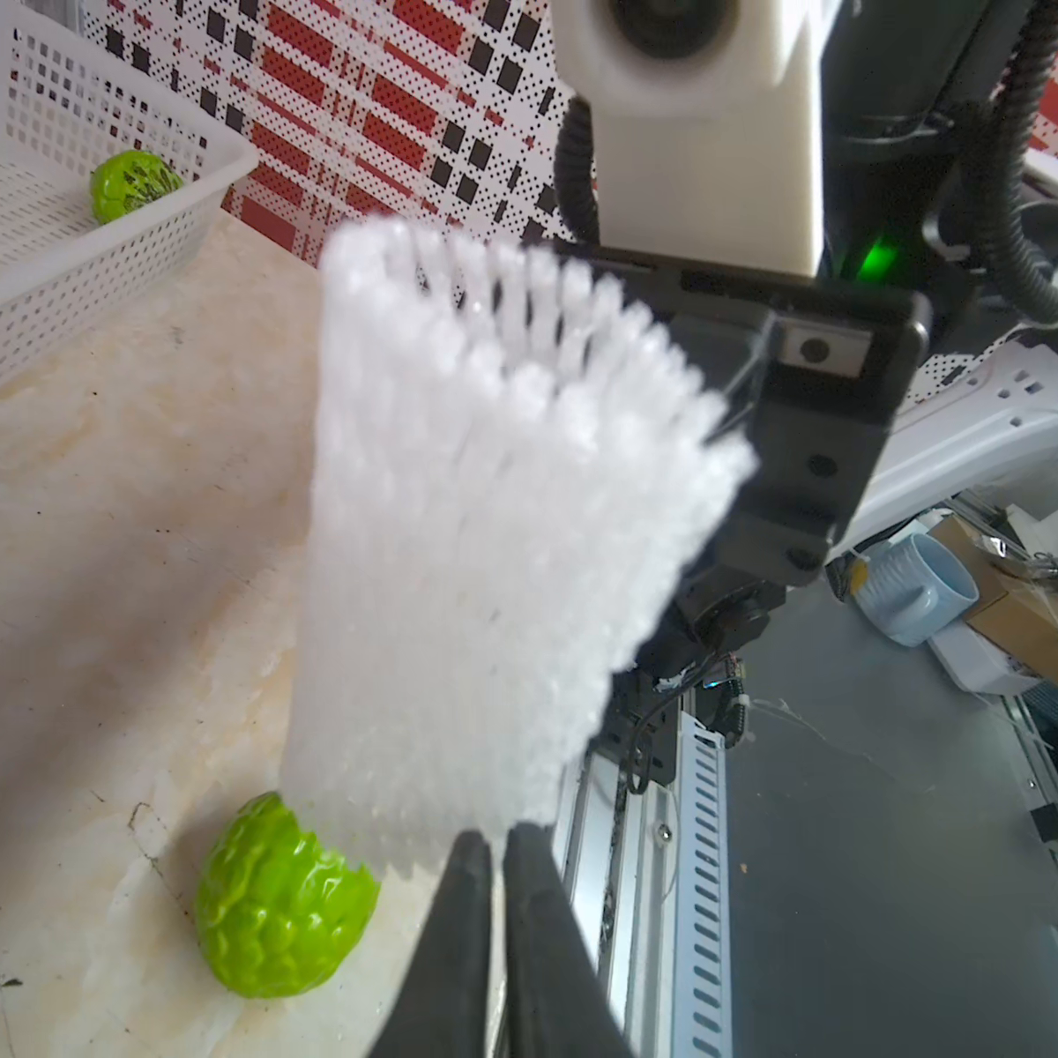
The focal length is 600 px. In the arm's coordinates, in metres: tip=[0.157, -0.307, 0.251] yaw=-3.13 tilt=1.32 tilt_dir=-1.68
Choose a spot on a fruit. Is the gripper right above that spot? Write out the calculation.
Fruit: at (283, 909)
Where the gripper would land: (496, 859)
Gap right in the picture ≈ -0.012 m
Gap up in the picture ≈ 0.037 m (measured in the arm's xy plane; from this camera angle, the point appears below the landing spot)
Picture right, in the arm's axes = (cos(yaw), sin(yaw)) = (cos(-3.13), sin(-3.13)) = (-1.000, -0.012)
Picture up, in the arm's axes = (-sin(yaw), cos(yaw)) = (0.012, -1.000)
Move = gap right * picture right + gap up * picture up = -0.012 * (-1.000, -0.012) + 0.037 * (0.012, -1.000) = (0.012, -0.037) m
Goal = tip + move = (0.157, -0.307) + (0.012, -0.037) = (0.169, -0.344) m
Distance to move = sqrt(0.012^2 + (-0.037)^2) = 0.039 m
Lined up (within 0.02 m)? 0.039 >= 0.02, so no
